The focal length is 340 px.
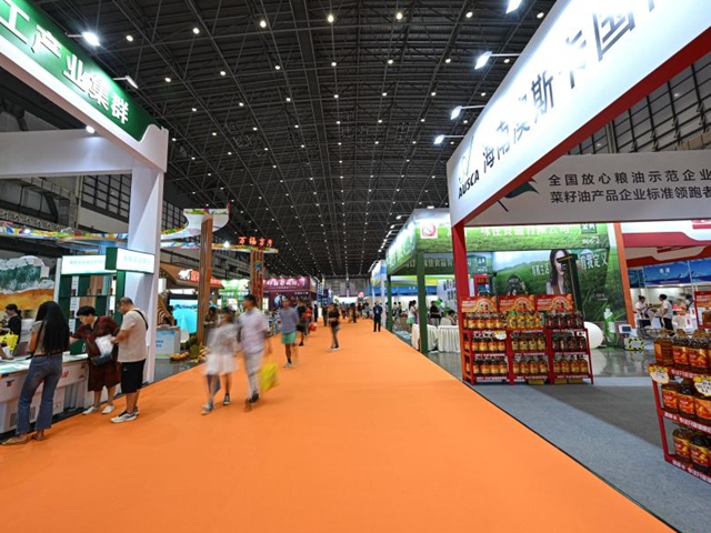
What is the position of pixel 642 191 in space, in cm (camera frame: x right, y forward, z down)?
(461, 573, -121)

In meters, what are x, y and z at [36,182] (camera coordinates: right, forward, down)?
(-11.62, 11.84, -3.05)

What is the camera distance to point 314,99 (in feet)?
37.8

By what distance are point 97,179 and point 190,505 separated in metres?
18.2

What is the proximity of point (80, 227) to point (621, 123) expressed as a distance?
73.5 ft

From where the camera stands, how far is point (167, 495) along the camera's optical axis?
219 cm

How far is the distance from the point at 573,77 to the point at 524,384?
14.6 ft

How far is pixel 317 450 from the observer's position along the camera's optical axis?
9.61 ft

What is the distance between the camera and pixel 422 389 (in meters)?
5.18

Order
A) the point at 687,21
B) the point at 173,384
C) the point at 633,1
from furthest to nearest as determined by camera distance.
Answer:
1. the point at 173,384
2. the point at 633,1
3. the point at 687,21

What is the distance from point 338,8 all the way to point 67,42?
6.81 m

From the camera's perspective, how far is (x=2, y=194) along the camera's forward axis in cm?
1128

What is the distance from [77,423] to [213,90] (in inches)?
422

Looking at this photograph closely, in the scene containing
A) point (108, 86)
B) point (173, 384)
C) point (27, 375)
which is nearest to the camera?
point (27, 375)

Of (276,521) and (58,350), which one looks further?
(58,350)

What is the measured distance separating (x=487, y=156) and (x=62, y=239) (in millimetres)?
12174

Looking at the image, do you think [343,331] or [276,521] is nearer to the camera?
[276,521]

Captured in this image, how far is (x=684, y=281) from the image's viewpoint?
1432 centimetres

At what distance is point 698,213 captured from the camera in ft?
18.3

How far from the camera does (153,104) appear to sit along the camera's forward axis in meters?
11.2

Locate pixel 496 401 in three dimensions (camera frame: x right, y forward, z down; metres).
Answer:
(1.82, 4.55, 1.76)

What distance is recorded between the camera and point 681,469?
264cm

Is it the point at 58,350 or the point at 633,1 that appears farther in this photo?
the point at 58,350
